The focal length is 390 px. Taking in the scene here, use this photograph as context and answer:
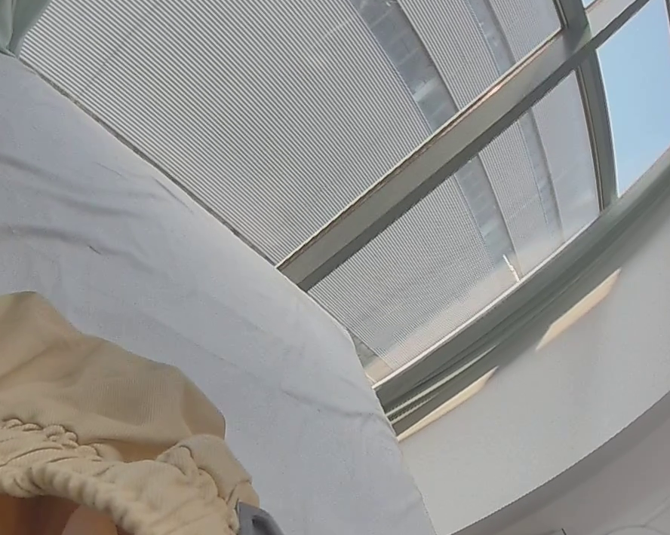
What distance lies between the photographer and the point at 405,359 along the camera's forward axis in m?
2.176

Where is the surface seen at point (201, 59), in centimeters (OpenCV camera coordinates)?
(-37.1, -64.4, 107.5)

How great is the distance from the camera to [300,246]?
165.4 cm

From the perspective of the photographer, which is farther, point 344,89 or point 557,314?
point 557,314

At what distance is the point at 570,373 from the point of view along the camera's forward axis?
1.927 meters

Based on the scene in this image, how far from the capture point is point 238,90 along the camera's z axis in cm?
118.5

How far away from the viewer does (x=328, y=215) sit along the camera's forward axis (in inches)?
64.08

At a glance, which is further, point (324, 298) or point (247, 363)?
point (324, 298)

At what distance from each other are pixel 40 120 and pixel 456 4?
141.3cm

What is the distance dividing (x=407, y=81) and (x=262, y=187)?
668mm

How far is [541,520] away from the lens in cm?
207.0

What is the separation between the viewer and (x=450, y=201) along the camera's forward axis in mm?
1691

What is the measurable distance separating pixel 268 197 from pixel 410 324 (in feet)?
3.435

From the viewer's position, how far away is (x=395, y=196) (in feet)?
5.127

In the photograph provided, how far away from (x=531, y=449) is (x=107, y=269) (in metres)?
2.069

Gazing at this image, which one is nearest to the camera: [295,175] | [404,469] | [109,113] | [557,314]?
[109,113]

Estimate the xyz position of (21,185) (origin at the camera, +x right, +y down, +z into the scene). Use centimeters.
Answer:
(-45.4, -13.7, 45.5)

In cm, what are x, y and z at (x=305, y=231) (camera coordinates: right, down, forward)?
(-11.6, -14.8, 162.5)

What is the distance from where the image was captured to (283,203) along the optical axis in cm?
150.4

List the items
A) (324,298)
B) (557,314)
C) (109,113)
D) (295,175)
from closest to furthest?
1. (109,113)
2. (295,175)
3. (324,298)
4. (557,314)

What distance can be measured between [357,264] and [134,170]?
1.008 metres

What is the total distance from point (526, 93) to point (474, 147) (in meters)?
0.312

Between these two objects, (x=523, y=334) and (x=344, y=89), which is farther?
(x=523, y=334)
